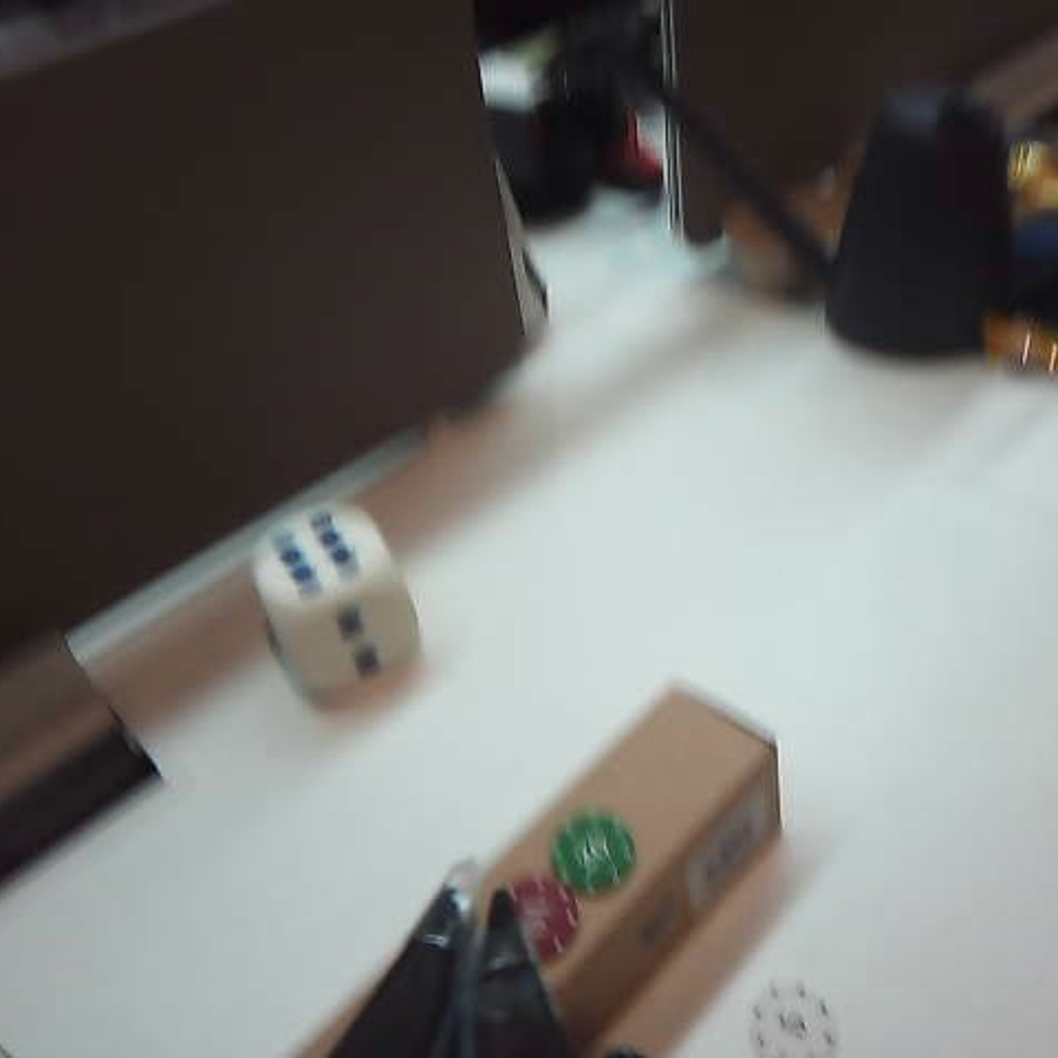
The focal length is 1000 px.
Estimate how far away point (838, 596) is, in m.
0.640
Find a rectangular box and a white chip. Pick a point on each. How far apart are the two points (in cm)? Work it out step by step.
Rectangular box: at (688, 776), depth ≈ 47.7 cm
White chip: at (792, 1019), depth ≈ 45.4 cm
Offset across the image ≈ 11.2 cm
Depth offset = 47.7 - 45.4 = 2.3 cm
Total distance = sqrt(offset across the image^2 + depth offset^2) = sqrt(11.2^2 + 2.3^2) = 11.4 cm
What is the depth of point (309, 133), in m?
0.632
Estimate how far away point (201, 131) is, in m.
0.587
